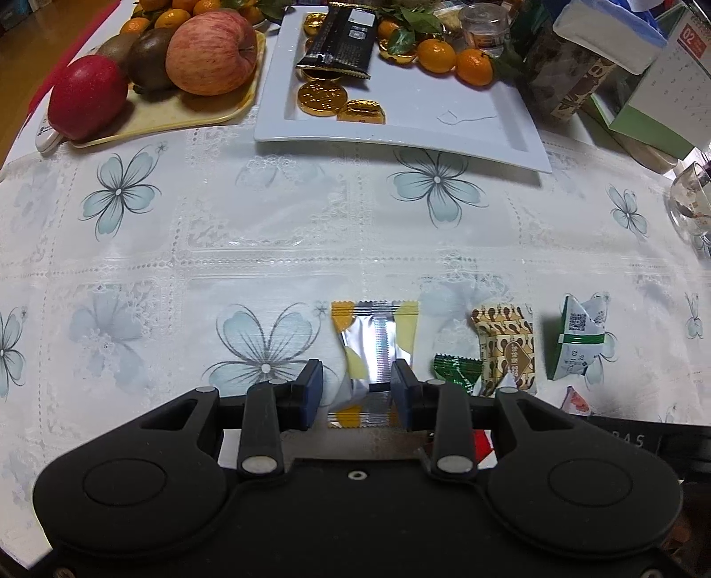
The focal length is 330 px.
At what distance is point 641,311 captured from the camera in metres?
0.25

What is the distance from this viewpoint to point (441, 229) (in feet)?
0.77

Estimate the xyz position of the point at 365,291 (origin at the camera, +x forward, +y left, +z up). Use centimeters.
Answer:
(21.4, -0.4, 0.0)

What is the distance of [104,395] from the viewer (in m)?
0.17

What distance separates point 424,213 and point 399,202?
0.02 metres

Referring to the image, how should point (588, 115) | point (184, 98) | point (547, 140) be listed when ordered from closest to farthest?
point (184, 98), point (547, 140), point (588, 115)

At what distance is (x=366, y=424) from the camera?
18.8cm

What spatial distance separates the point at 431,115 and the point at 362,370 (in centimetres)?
22.5

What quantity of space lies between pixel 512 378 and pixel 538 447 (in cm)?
14.3

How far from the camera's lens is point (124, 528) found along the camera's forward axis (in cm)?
3.4

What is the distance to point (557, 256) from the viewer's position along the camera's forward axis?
24.8 cm

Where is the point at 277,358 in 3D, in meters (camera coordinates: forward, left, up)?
(0.195, 0.050, -0.041)

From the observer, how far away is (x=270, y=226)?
21.6cm

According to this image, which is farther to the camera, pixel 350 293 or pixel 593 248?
pixel 593 248

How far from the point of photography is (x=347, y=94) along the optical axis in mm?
247

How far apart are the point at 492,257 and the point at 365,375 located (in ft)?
0.43

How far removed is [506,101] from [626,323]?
25.2 cm

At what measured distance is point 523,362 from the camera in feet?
0.65

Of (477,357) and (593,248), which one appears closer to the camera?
(477,357)

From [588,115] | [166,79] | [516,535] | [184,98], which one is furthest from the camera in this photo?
[588,115]

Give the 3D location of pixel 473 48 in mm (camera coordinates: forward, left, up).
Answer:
(270, -124, 260)

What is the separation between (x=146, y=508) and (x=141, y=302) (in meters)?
0.19

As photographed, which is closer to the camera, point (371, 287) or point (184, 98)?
point (371, 287)
